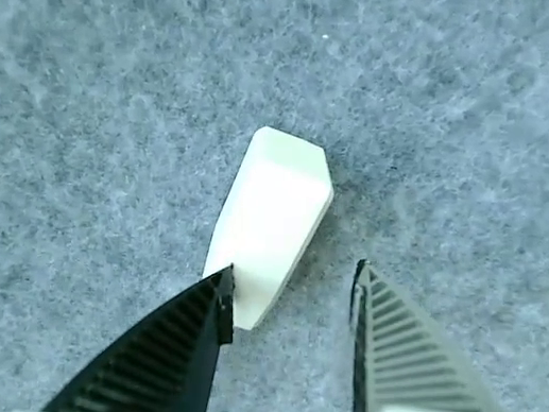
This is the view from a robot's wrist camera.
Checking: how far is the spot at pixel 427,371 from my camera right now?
9.1 cm
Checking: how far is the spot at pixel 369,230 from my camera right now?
15.5 cm
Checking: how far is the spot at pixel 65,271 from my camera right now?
16.1 cm
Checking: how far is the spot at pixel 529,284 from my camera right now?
16.3 cm
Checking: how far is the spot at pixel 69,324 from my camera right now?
17.1 cm
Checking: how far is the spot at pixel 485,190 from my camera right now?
15.0 cm
